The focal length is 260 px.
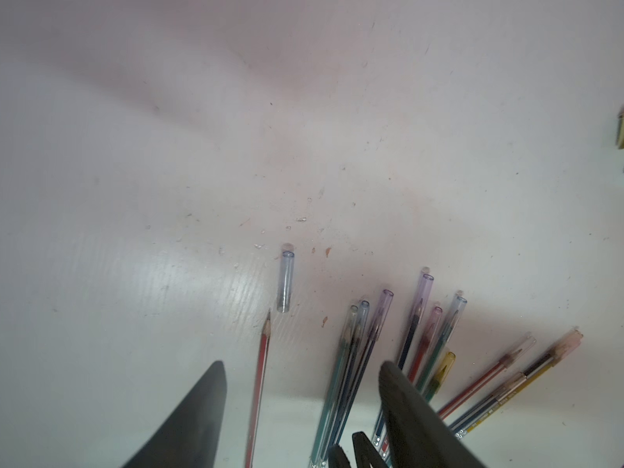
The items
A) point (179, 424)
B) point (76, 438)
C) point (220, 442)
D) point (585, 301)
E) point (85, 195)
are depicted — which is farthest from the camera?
point (585, 301)

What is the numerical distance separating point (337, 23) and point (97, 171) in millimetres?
173

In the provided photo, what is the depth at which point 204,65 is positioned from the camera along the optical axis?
0.501 ft

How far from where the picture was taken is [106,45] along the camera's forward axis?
0.450ft

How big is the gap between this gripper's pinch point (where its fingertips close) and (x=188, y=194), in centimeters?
13.3

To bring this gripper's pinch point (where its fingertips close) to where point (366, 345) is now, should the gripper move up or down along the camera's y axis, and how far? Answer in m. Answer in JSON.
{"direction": "down", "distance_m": 0.052}

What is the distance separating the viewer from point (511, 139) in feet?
0.761

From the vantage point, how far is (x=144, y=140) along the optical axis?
0.511 ft

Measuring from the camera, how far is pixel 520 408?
1.250 feet

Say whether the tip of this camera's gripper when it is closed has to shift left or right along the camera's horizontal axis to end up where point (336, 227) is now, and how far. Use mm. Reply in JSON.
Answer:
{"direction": "right", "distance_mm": 23}

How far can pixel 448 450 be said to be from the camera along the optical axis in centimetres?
6.1

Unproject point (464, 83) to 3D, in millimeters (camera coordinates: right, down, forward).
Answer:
(117, -108, 203)

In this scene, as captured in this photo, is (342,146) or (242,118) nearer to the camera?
(242,118)

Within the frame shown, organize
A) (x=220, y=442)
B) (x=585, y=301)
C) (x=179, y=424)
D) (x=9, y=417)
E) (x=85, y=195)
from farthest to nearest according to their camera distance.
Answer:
(x=585, y=301)
(x=220, y=442)
(x=9, y=417)
(x=85, y=195)
(x=179, y=424)

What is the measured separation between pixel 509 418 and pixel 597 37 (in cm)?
42.7

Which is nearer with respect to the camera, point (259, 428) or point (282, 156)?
point (282, 156)

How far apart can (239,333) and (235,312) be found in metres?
0.019

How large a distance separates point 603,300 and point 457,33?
0.381 metres

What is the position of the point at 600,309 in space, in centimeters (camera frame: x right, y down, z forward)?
(37.4, 9.2, 35.6)

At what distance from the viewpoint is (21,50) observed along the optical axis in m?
0.128

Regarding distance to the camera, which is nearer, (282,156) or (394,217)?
(282,156)

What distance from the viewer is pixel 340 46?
0.559 feet

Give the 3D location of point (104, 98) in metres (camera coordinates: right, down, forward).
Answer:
(-0.119, -0.073, 0.144)

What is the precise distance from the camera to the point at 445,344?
0.283 m

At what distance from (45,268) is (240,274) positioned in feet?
0.404

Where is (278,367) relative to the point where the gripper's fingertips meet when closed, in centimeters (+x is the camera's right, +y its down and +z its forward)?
(-2.7, 6.5, 14.3)

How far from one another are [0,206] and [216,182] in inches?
4.80
